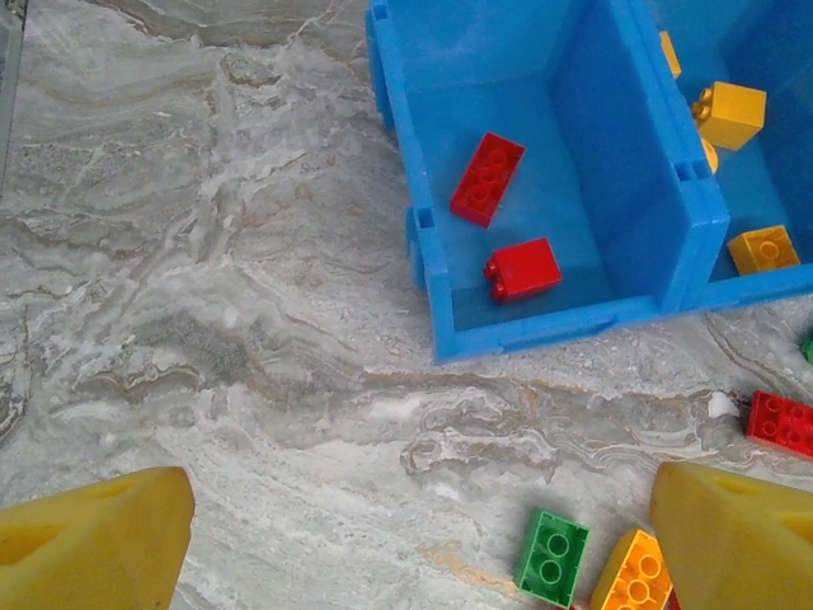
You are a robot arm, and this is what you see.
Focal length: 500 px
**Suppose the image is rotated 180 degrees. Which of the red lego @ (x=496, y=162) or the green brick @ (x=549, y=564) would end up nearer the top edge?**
the green brick

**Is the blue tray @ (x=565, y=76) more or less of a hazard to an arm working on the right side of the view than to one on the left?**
more

